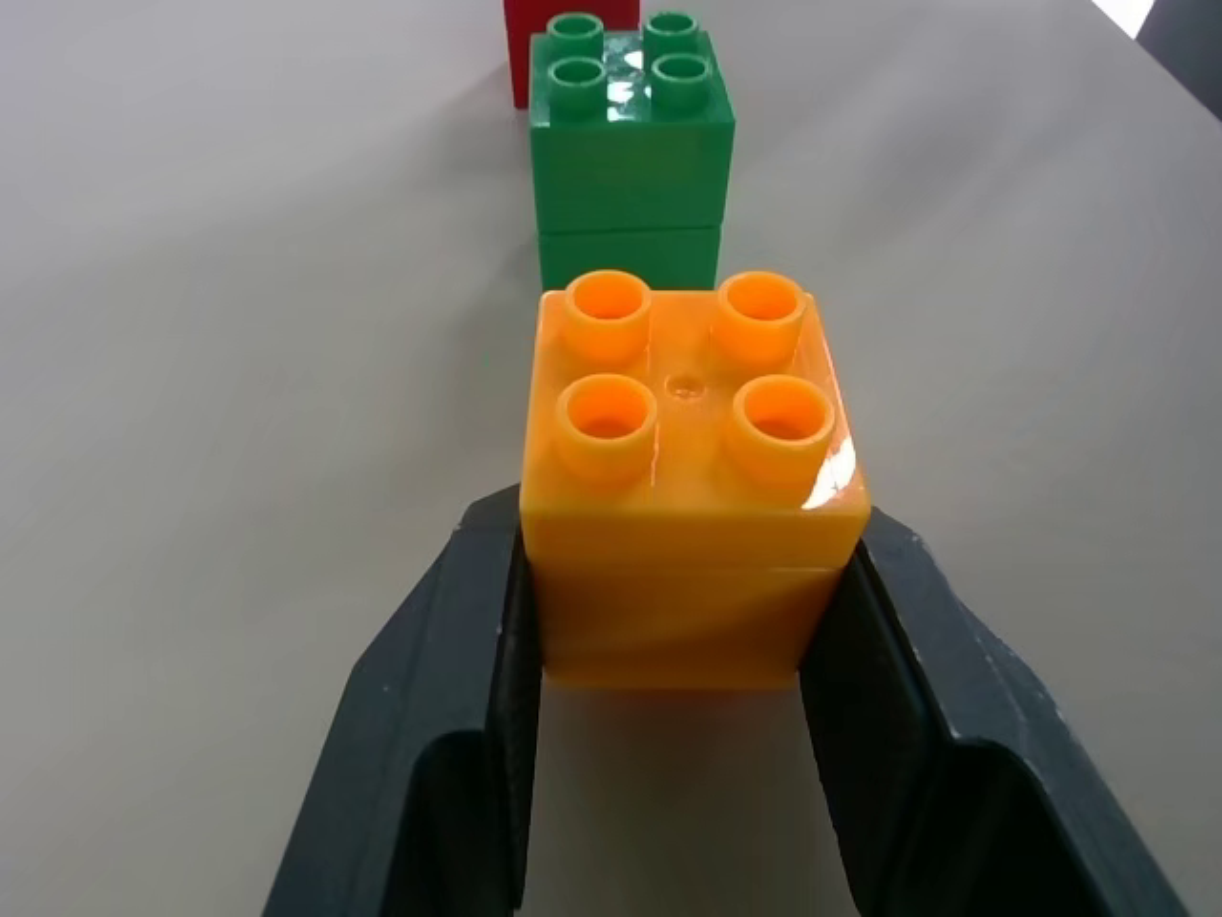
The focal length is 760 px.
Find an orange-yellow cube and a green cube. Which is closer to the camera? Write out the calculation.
Orange-yellow cube: pixel (686, 478), depth ≈ 7.1 cm
Green cube: pixel (631, 163), depth ≈ 11.3 cm
Compare the depths: 7.1 < 11.3
Answer: orange-yellow cube
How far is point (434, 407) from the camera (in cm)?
12.8
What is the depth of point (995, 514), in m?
0.101
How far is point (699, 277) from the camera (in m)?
0.137
